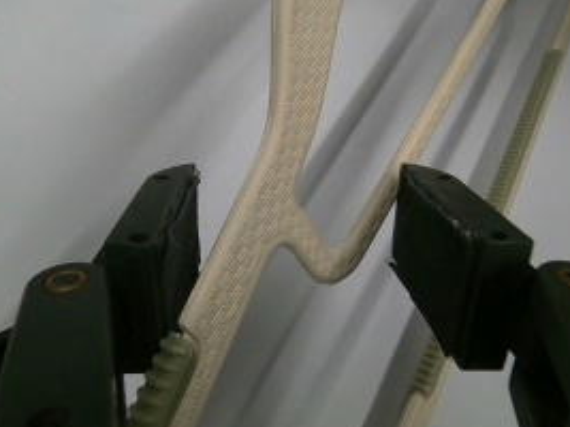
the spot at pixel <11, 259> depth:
4.7 inches.
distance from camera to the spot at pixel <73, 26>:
5.8 inches.
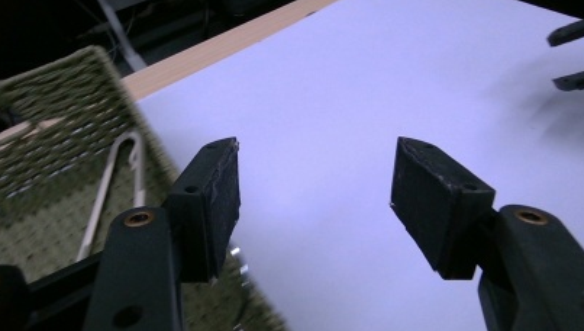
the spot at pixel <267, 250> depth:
11.4 inches.
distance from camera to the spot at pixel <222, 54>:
20.4 inches.
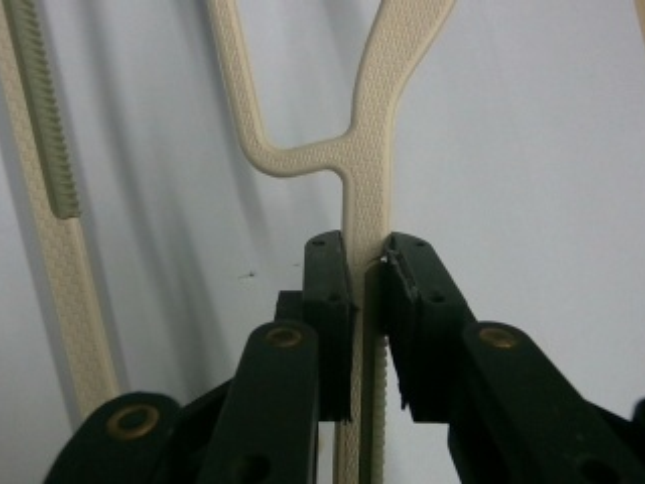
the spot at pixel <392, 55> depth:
3.5 inches.
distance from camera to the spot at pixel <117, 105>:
5.2 inches.
